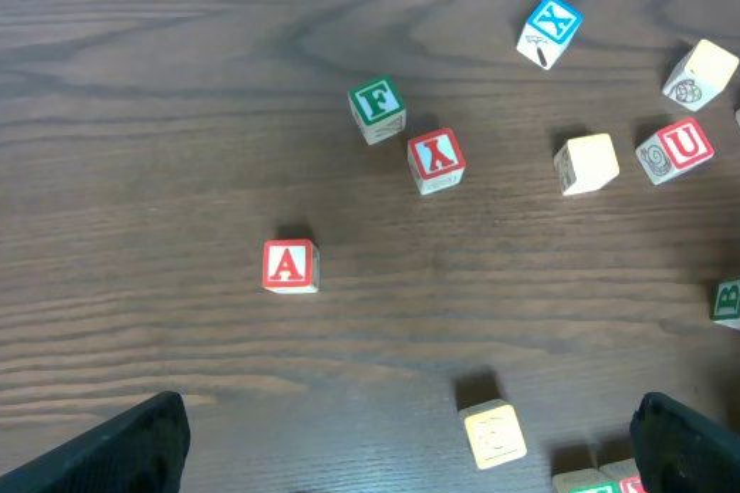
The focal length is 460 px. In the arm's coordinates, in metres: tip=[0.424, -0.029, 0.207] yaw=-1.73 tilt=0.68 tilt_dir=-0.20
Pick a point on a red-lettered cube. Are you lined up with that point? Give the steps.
Red-lettered cube: at (291, 272)
Spot straight below the gripper: (394, 379)
Gap right in the image ≈ -0.064 m
Gap up in the image ≈ 0.065 m
Image right, in the arm's axes = (cos(yaw), sin(yaw)) = (cos(-1.73), sin(-1.73)) = (-0.159, -0.987)
Image up, in the arm's axes = (-sin(yaw), cos(yaw)) = (0.987, -0.159)
Move = gap right × image right + gap up × image up = -0.064 × (-0.159, -0.987) + 0.065 × (0.987, -0.159) = (0.074, 0.053) m
New position = tip + move = (0.424, -0.029) + (0.074, 0.053) = (0.498, 0.024) m
Length of the move = √(0.074² + 0.053²) = 0.091 m
Lined up (within 0.02 m)? 0.091 ≥ 0.02, so no
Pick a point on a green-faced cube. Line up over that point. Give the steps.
Green-faced cube: at (377, 101)
Spot straight below the gripper: (394, 379)
Gap right in the image ≈ -0.014 m
Gap up in the image ≈ 0.180 m
Image right, in the arm's axes = (cos(yaw), sin(yaw)) = (cos(-1.73), sin(-1.73)) = (-0.159, -0.987)
Image up, in the arm's axes = (-sin(yaw), cos(yaw)) = (0.987, -0.159)
Move = gap right × image right + gap up × image up = -0.014 × (-0.159, -0.987) + 0.180 × (0.987, -0.159) = (0.180, -0.015) m
New position = tip + move = (0.424, -0.029) + (0.180, -0.015) = (0.604, -0.044) m
Length of the move = √(0.180² + (-0.015)²) = 0.181 m
Lined up already (within 0.02 m)? 0.181 ≥ 0.02, so no
